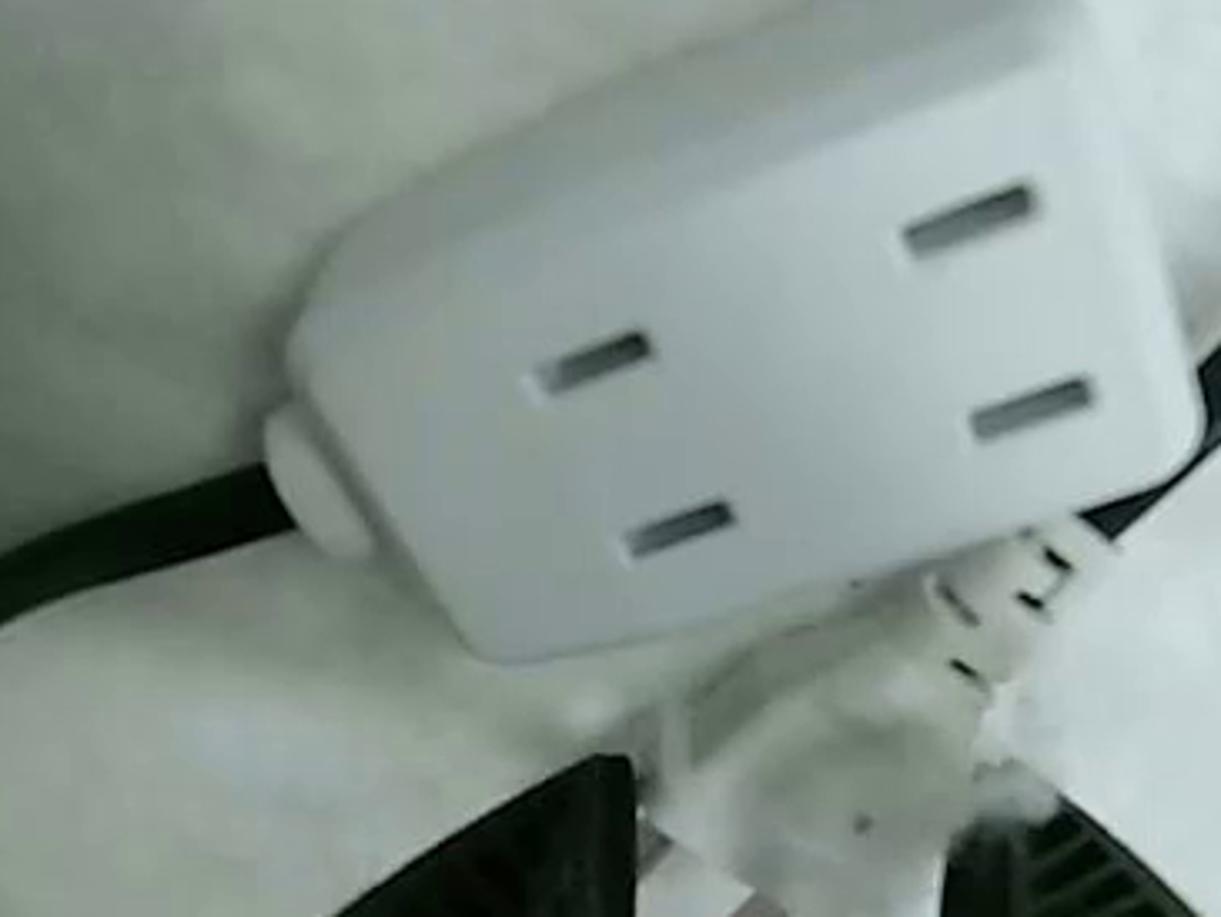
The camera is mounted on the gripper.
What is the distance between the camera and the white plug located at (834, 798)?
Close to 4.6 in.
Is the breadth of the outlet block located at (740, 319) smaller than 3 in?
yes
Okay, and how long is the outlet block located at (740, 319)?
My estimate is 2.2 in.
